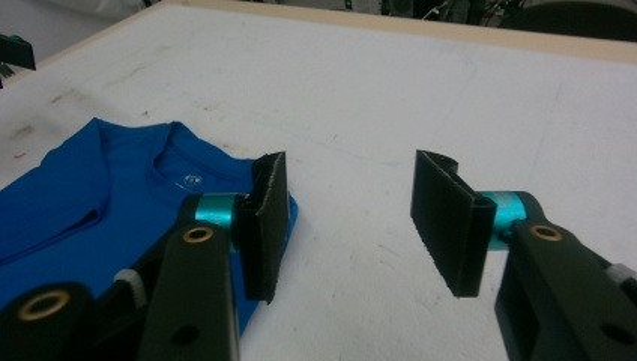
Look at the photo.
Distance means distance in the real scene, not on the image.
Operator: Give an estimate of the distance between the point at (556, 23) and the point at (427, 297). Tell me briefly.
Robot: Estimated: 91.8 cm.
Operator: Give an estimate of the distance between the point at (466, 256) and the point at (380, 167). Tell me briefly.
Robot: Estimated: 17.1 cm.
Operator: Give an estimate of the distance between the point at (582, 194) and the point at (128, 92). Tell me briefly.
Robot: Estimated: 46.6 cm.
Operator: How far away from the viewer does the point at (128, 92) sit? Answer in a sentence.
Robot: The camera is 40.6 cm from the point at (128, 92).
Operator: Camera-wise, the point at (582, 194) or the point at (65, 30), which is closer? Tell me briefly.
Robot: The point at (582, 194), I think.
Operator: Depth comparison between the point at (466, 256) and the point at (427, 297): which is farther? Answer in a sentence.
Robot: The more distant is the point at (427, 297).
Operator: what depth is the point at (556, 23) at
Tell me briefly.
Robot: Depth: 78.9 cm.
